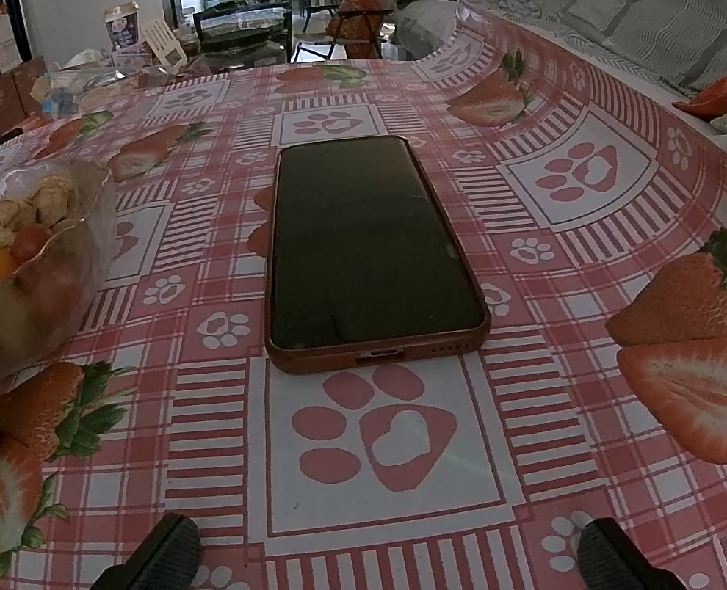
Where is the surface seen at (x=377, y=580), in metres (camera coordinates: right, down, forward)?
(0.003, 0.068, 0.093)

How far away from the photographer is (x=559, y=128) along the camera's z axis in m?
0.238

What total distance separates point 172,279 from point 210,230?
0.121ft

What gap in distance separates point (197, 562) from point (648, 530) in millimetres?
124

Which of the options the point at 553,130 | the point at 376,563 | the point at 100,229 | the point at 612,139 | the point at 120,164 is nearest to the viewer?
the point at 376,563

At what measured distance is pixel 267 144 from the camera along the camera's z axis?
0.281 meters

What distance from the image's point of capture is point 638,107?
6.66 inches

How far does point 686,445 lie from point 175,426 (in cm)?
16.1

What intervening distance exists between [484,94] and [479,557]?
12.46 inches

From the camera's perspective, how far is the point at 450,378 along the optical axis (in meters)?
0.138

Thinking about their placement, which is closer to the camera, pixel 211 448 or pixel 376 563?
pixel 376 563

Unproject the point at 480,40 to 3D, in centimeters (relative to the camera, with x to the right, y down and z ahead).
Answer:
(9.9, -23.5, 35.4)

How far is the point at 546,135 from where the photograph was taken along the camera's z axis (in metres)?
0.244

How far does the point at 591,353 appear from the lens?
0.466ft

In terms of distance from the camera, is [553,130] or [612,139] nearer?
[612,139]

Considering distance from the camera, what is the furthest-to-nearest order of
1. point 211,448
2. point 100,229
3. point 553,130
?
point 553,130
point 100,229
point 211,448

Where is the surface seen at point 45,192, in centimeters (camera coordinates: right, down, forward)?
(-14.9, -5.7, 17.3)

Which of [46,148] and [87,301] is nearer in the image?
[87,301]

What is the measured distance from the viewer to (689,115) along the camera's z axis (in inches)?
26.04

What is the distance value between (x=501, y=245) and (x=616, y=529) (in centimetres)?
13.0

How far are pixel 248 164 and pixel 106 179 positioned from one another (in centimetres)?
11.1

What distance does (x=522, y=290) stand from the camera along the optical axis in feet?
0.549

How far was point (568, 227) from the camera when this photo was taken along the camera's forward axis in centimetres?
19.1
